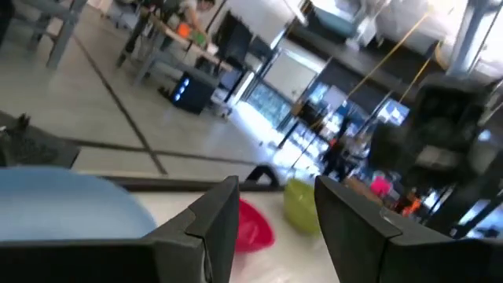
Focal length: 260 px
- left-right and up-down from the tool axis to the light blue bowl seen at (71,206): 21.8cm left, 10.9cm down.
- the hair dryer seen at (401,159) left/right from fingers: Hair dryer not visible.
